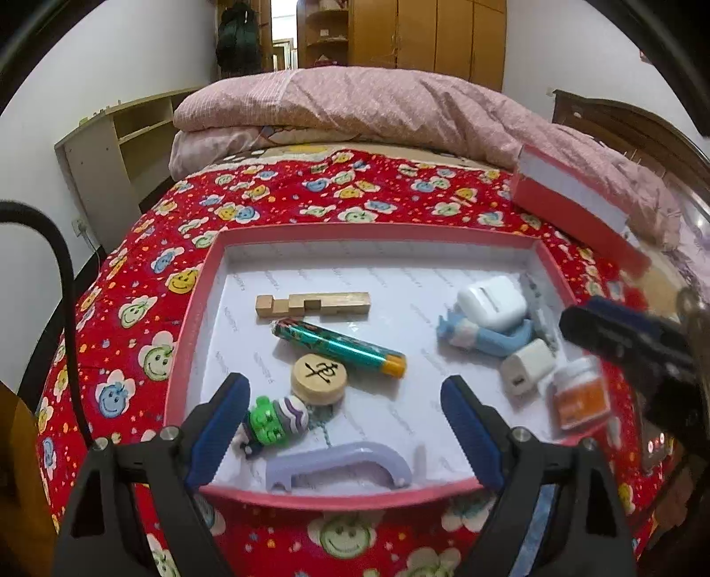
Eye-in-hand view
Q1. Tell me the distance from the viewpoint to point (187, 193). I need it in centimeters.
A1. roughly 36.6 cm

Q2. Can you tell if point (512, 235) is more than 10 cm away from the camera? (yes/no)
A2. yes

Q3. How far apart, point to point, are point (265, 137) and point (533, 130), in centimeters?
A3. roughly 70.1 cm

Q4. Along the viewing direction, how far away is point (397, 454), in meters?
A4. roughly 0.122 m

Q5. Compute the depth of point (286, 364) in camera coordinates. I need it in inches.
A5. roughly 6.4 in

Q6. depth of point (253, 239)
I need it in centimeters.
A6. roughly 19.6 cm

